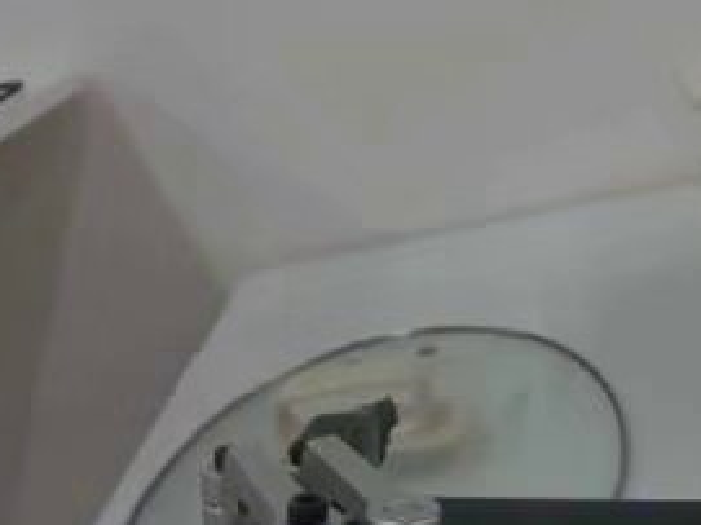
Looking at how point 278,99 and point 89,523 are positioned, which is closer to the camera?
point 278,99

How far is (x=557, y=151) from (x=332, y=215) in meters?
0.210

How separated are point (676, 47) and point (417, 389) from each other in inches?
14.86

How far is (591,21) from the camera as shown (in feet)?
2.150

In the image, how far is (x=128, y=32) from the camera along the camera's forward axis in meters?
0.743

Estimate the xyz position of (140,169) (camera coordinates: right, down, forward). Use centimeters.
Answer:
(-17.9, -8.3, 79.9)

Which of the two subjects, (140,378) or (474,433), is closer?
(474,433)

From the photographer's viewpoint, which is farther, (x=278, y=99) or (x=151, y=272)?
(x=151, y=272)

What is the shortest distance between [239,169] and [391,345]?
255 mm

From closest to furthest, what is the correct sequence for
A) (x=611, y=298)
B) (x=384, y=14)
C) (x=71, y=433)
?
(x=611, y=298) → (x=384, y=14) → (x=71, y=433)

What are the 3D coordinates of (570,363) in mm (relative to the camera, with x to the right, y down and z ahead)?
(137, 63, 519)

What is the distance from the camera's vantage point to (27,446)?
38.21 inches

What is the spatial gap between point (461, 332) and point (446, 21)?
25.8cm

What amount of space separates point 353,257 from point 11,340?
36.0cm

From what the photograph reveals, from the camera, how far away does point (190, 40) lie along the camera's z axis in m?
0.735

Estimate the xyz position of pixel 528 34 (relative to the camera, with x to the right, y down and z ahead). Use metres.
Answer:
(0.144, -0.185, 0.671)

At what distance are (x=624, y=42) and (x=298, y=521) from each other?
596 millimetres

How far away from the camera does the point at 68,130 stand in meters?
0.795

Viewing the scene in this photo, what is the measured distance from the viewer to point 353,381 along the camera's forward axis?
1.579 feet

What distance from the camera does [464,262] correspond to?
2.274 ft

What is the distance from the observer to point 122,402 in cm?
92.3

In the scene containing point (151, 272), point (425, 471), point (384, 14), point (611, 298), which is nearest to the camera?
point (425, 471)

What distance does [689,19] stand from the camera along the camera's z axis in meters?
0.637
